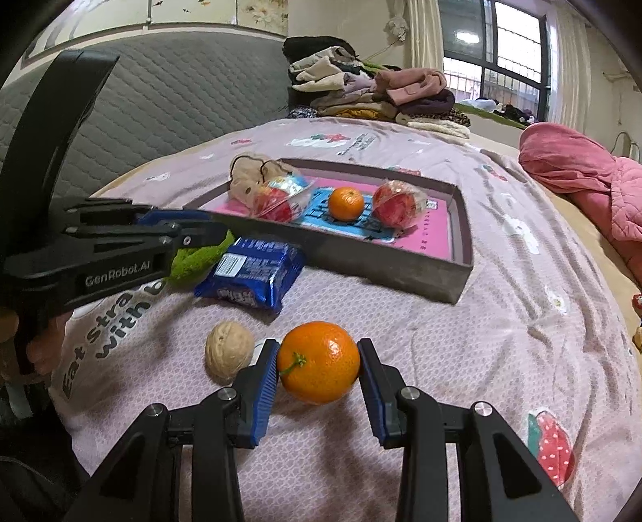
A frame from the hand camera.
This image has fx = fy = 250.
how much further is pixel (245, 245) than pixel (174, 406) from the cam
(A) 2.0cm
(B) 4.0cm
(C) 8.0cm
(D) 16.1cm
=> C
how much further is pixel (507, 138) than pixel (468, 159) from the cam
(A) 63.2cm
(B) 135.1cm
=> B
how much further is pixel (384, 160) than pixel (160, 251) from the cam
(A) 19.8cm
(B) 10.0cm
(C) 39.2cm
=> C
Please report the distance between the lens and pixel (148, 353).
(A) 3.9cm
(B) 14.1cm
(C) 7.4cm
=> B
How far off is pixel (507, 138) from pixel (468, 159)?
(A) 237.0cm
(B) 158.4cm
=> A
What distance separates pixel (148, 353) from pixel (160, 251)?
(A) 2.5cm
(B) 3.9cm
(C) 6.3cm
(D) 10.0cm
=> D
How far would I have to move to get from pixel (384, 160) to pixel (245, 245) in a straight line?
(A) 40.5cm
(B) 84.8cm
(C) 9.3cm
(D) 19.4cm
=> A
